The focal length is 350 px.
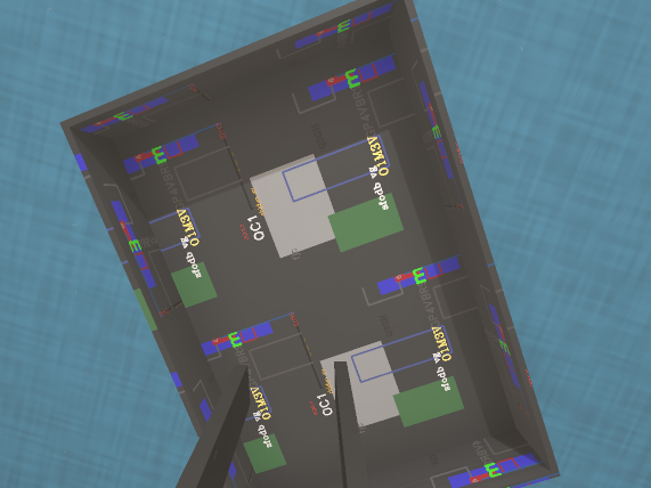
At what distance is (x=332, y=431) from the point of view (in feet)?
0.82

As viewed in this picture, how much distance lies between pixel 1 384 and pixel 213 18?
11.64 inches

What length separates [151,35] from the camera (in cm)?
21.9

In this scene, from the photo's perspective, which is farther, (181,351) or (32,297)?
(32,297)

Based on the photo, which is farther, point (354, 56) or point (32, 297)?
point (32, 297)

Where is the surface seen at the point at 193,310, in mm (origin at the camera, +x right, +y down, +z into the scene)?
(-91, 46, 239)

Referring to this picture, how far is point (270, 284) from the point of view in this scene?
23.6cm

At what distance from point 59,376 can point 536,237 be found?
0.34 m

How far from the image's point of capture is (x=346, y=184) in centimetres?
22.7

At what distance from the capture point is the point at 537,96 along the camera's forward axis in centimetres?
22.3

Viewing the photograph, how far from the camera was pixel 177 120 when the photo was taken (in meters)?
0.22

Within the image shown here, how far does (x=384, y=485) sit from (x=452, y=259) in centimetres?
15.9

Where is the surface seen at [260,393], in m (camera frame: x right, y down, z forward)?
(-0.046, 0.106, 0.246)

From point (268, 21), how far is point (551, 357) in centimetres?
28.8

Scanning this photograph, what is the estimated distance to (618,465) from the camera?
0.25 m

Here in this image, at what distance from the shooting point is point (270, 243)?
23.2 cm
